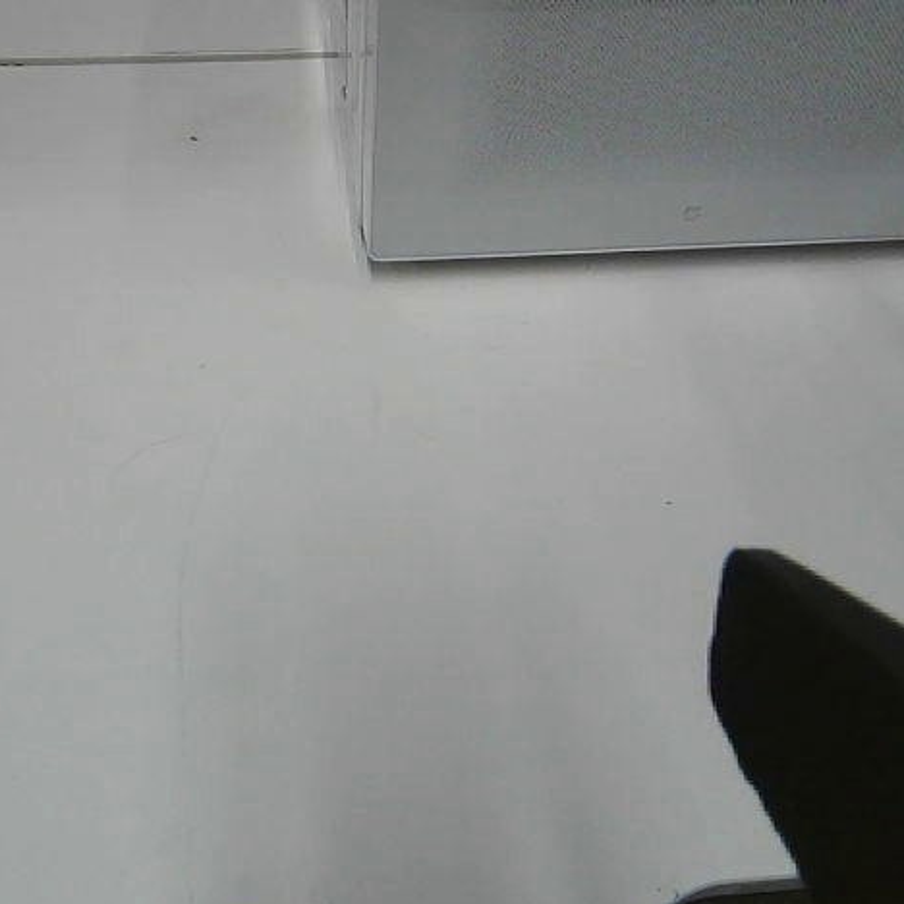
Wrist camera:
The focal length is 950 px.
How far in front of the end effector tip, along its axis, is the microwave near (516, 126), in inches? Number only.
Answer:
15
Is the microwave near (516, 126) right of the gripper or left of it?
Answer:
right
